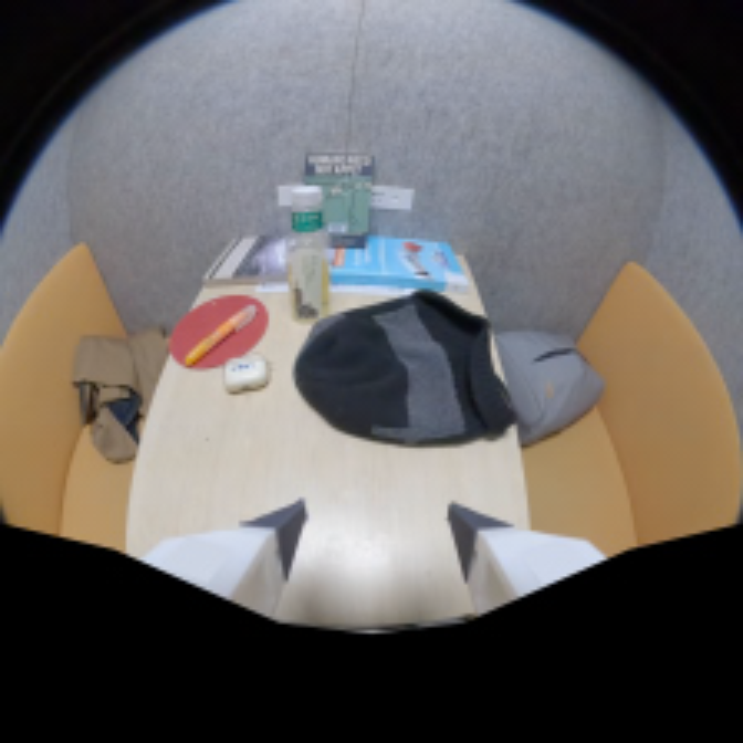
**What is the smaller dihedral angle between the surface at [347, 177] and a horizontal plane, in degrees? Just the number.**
75

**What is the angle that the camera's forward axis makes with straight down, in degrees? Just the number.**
42

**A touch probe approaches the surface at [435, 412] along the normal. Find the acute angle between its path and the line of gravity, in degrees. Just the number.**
8

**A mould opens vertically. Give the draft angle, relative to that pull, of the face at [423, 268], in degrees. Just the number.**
88

